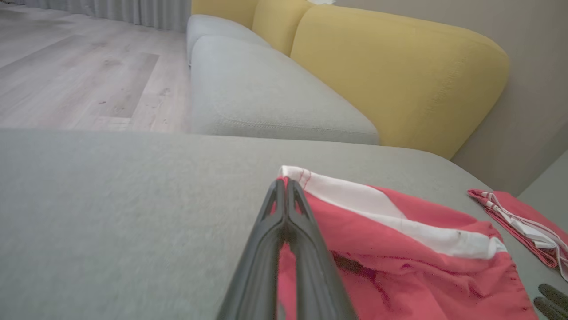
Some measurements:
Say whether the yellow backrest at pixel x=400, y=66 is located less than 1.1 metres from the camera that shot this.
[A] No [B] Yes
B
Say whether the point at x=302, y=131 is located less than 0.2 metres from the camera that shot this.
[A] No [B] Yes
A
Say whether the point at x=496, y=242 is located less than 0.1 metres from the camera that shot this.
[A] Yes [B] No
B
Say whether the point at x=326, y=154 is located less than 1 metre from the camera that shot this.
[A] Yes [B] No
A
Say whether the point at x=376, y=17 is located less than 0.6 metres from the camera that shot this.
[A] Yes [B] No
B
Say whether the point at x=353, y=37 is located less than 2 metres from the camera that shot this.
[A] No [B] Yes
B
